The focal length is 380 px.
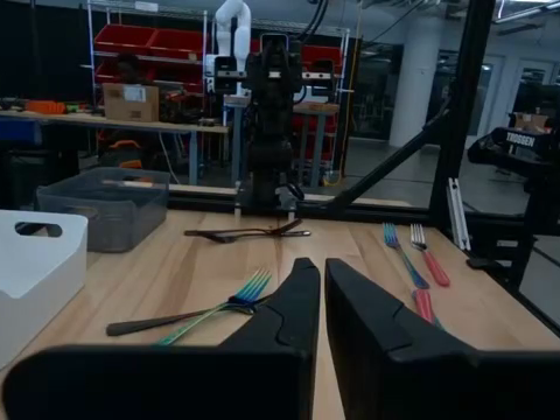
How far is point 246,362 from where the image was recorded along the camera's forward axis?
0.035 metres

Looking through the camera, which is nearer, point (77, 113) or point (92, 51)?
point (77, 113)

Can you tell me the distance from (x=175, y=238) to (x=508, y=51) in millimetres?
5577

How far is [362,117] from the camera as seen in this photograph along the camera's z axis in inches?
198.41

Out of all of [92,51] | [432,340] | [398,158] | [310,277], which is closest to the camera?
[432,340]

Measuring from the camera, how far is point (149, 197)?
73.4 cm

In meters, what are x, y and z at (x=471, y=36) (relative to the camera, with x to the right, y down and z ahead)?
(0.349, -0.315, 0.672)

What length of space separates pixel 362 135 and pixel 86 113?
342.7 cm

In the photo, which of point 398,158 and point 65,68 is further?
point 65,68

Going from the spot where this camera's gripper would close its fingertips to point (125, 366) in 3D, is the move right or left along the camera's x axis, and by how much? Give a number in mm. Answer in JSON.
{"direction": "left", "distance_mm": 28}

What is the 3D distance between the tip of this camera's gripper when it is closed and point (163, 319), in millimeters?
345

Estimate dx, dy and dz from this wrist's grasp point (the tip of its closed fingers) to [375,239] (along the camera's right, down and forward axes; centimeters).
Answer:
(16.0, 3.4, 57.4)

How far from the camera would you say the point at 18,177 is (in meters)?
2.653

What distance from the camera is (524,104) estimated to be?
4.827 meters

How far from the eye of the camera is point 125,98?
2679mm

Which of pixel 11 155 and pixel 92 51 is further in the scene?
pixel 92 51

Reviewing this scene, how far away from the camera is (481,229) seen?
0.768m

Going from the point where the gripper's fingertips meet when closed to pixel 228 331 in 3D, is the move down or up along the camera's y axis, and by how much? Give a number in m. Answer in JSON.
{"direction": "down", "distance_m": 0.108}

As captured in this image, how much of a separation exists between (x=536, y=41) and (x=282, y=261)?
5.737m

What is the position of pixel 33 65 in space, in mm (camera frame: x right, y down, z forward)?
(-2389, -1396, 3727)

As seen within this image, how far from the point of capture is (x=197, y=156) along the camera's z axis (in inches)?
121.00

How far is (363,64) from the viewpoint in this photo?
16.121 ft

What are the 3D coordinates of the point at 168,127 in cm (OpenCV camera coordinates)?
(-76.8, -56.8, 264.4)

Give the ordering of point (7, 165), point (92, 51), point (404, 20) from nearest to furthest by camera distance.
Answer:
point (7, 165)
point (92, 51)
point (404, 20)

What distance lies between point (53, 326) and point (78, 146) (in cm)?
307.3

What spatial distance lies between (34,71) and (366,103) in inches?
148.02

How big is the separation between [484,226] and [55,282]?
0.758 m
